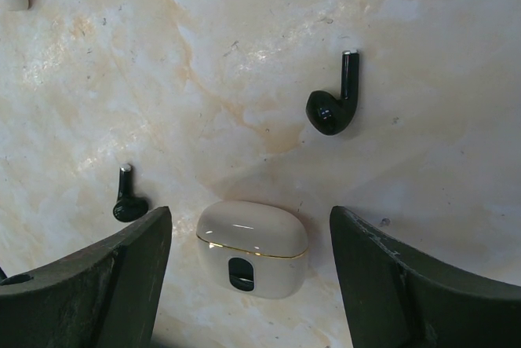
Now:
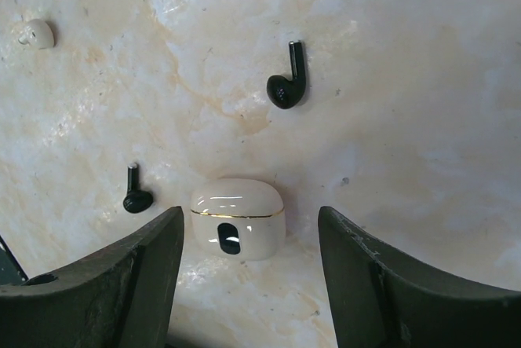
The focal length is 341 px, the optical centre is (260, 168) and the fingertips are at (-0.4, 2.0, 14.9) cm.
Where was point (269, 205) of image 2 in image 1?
[291, 244]
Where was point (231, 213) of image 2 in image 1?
[246, 248]
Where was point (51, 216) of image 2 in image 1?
[25, 206]
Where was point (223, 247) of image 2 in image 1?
[233, 282]
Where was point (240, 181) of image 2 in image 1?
[258, 207]
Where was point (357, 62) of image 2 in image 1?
[427, 87]
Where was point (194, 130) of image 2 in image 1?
[205, 136]
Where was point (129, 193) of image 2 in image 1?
[120, 199]
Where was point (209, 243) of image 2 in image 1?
[216, 273]
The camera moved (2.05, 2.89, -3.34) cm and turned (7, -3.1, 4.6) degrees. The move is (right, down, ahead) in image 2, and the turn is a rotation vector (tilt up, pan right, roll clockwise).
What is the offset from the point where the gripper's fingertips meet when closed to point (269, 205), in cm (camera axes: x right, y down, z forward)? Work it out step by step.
Same point in image 1: (291, 244)
Lens distortion: small
Corrected for the turn = (291, 244) rotated by (-7, 3.1, -4.6) degrees = (319, 286)
Disparity in y = 286 - 205 = 81 px
Pixels from centre = 286 - 168 = 118 px
Depth = (focal length * move down - pixels from centre * move ahead) / disparity = (341 * 2.89 - 118 * (-3.34)) / 81 = (985.49 - (-394.12)) / 81 = 1379.61 / 81 = 17.0 cm
Right of the camera = (x - centre x) * depth / focal length = (269 - 260) * 17.0 / 341 = 0.4 cm
Down from the camera = (y - centre y) * depth / focal length = (205 - 168) * 17.0 / 341 = 1.8 cm
Offset = (right, down, depth) - fingertips = (0.4, 1.8, 17.0) - (-0.4, 2.0, 14.9) = (0.8, -0.2, 2.1) cm
Is that point where the fingertips would close? maybe
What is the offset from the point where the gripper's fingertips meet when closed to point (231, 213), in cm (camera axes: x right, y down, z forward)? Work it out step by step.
Same point in image 1: (246, 248)
Lens distortion: small
Corrected for the turn = (246, 248) rotated by (-7, 3.1, -4.6) degrees = (273, 294)
Disparity in y = 294 - 213 = 81 px
Pixels from centre = 294 - 168 = 126 px
Depth = (focal length * move down - pixels from centre * move ahead) / disparity = (341 * 2.89 - 126 * (-3.34)) / 81 = (985.49 - (-420.84)) / 81 = 1406.33 / 81 = 17.4 cm
Right of the camera = (x - centre x) * depth / focal length = (231 - 260) * 17.4 / 341 = -1.5 cm
Down from the camera = (y - centre y) * depth / focal length = (213 - 168) * 17.4 / 341 = 2.3 cm
Offset = (right, down, depth) - fingertips = (-1.5, 2.3, 17.4) - (-0.4, 2.0, 14.9) = (-1.1, 0.3, 2.5) cm
Is that point where the fingertips would close? no
